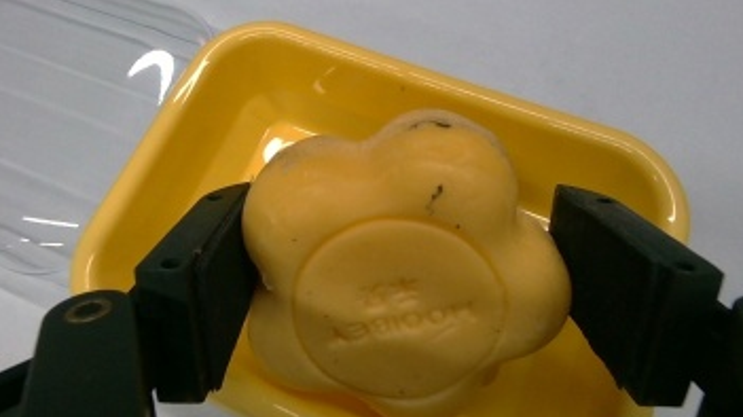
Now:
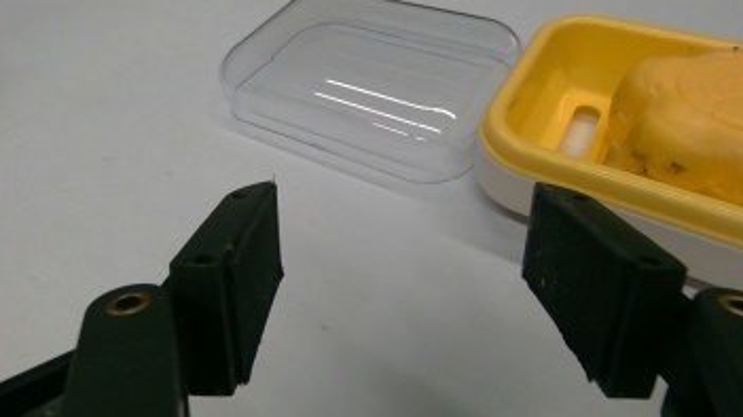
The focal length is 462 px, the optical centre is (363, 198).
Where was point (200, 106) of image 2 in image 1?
out of view
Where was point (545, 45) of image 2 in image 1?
[197, 91]
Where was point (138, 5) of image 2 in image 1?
out of view
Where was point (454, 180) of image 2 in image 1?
hidden
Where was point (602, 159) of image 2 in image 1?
hidden
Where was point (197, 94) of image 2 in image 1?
out of view
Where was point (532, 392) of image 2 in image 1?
out of view
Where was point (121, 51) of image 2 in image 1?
out of view
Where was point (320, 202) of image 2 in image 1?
out of view
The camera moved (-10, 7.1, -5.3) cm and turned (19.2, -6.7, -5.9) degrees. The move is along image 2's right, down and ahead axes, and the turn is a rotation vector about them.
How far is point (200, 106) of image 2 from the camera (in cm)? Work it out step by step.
Same point in image 1: out of view, so can't triangulate
Estimated depth ≈ 23.5 cm
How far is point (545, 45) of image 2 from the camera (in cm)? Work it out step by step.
Same point in image 1: (197, 91)
Lens distortion: small
Without the rotation = (197, 91) rotated by (-19.2, 6.7, 5.9) degrees = (263, 236)
Parallax in x = 263 - 545 = -282 px
Pixels from centre = 263 - 363 = -100 px
Depth = (focal length · move right - pixels from centre · move ahead) / parallax = (462 · (-10) - (-100) · (-5.3)) / (-282) = (-4620 - 530) / (-282) = -5150 / (-282) = 18.3 cm
